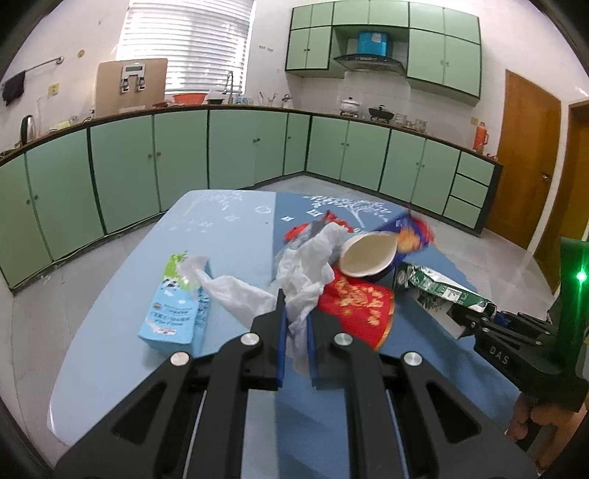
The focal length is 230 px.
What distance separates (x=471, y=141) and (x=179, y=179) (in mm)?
2952

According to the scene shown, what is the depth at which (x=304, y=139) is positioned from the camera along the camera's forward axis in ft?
7.979

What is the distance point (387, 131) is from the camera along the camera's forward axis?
194.6 cm

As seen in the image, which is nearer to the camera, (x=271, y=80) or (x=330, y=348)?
(x=330, y=348)

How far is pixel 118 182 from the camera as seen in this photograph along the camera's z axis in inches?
40.86

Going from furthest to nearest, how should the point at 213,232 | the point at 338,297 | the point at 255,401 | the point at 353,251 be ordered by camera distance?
the point at 213,232 > the point at 353,251 > the point at 338,297 > the point at 255,401

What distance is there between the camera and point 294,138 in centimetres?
228.3

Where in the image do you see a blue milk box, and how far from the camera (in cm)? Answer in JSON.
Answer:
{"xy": [176, 295], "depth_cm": 19.8}

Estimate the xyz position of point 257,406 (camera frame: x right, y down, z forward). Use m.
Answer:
(-0.030, 0.127, 0.140)

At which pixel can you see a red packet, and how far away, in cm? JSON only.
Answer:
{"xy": [358, 310], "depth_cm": 19.4}

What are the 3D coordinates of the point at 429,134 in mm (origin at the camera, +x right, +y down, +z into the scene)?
(1554, -1255, 2082)

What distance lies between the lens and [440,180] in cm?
181.2

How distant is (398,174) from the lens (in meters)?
2.066

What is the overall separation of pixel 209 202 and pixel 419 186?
212.7cm

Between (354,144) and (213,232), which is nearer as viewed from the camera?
(213,232)

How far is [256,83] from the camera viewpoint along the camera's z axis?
84.07 inches

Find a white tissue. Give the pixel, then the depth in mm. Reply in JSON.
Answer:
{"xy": [301, 280], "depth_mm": 109}

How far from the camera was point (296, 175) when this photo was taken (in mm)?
2616

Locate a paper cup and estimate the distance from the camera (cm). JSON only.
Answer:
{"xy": [367, 254], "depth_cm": 23.7}

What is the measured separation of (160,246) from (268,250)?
6.77 inches

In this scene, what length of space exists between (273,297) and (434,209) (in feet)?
7.715

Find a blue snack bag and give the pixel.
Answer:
(408, 230)
